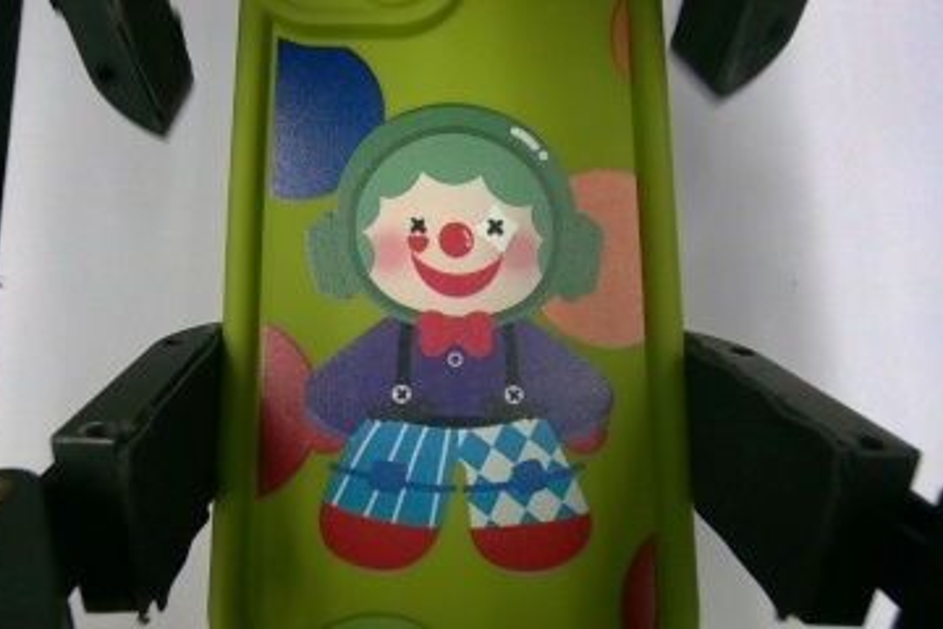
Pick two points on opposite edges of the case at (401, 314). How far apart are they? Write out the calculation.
Physical size ≈ 6.4 cm
Edges: (226, 314), (677, 314)
Size in the image = 677 - 226 = 451 px
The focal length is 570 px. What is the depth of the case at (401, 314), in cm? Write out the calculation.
Depth = focal length * physical size / size in the image = 570 * 6.4 / 451 = 8.1 cm
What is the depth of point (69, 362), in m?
0.180
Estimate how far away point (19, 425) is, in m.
0.176
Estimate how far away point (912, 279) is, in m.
0.190
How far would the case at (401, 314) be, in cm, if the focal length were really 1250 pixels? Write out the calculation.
Depth = focal length * physical size / size in the image = 1250 * 6.4 / 451 = 17.7 cm
